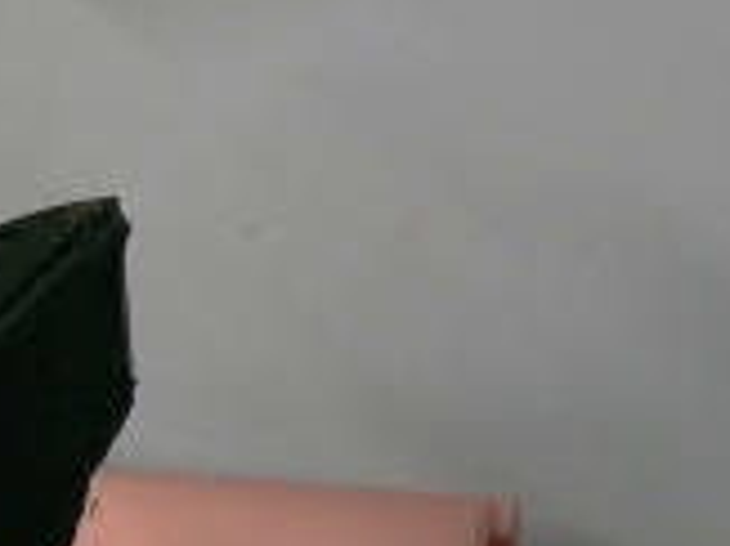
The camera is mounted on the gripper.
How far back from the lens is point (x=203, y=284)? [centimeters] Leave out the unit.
22.8

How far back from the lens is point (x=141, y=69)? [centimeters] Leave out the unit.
26.8

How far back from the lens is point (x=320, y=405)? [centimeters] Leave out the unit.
20.7

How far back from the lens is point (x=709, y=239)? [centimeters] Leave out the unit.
21.0

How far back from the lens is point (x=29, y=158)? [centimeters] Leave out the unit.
25.8

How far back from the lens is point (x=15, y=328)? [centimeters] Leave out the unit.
7.3

